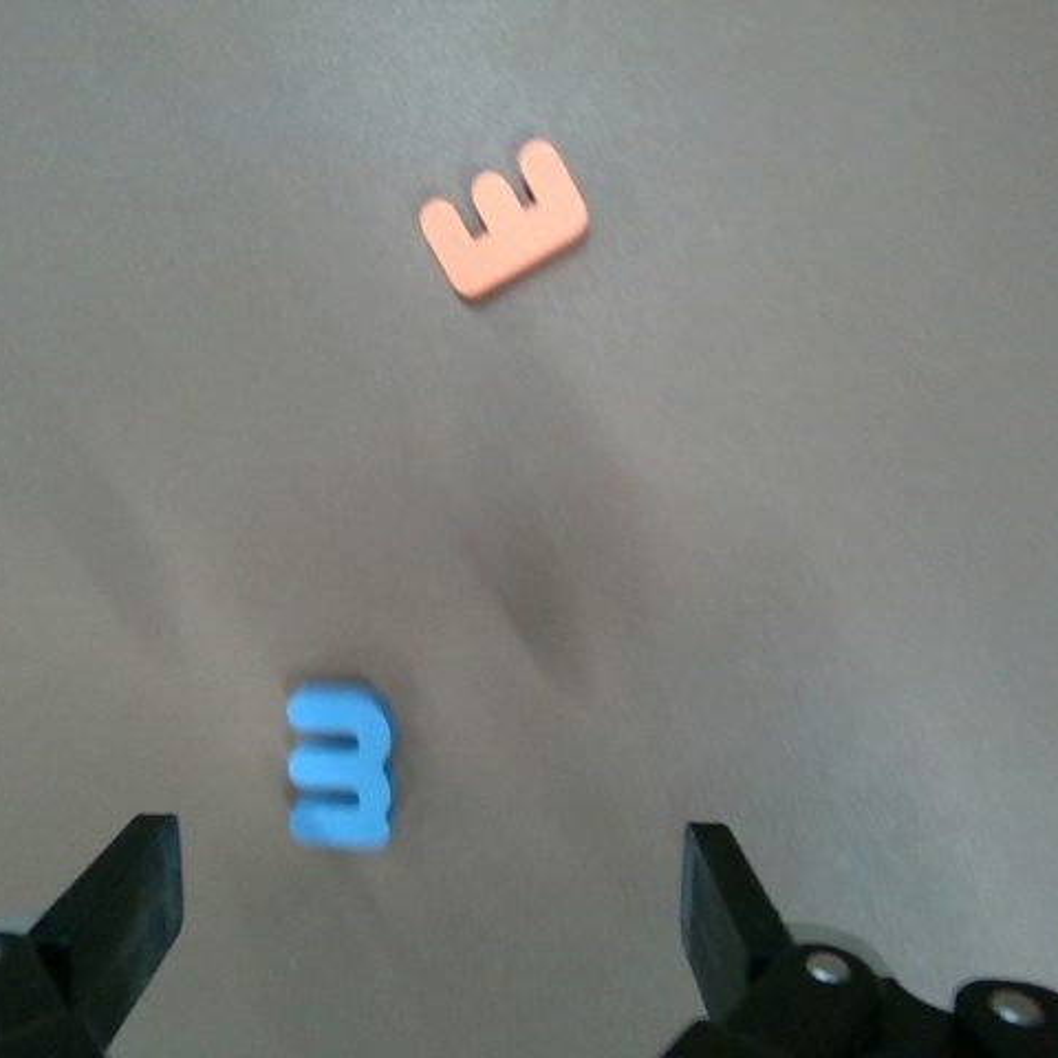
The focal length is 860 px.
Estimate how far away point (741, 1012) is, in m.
0.092
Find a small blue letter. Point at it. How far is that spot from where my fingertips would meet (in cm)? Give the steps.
Where the fingertips would meet: at (433, 861), depth ≈ 16.4 cm
Small blue letter: at (340, 781), depth ≈ 19.8 cm
Ahead = object depth − fingertip depth = 19.8 − 16.4 = 3.4 cm
Right of the fingertips ≈ -2.4 cm
Down from the fingertips ≈ -0.6 cm
Distance = √(ahead² + right² + down²) = √(3.4² + (-2.4)² + (-0.6)²) = 4.2 cm
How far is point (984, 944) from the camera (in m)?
0.199
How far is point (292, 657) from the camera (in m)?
0.202
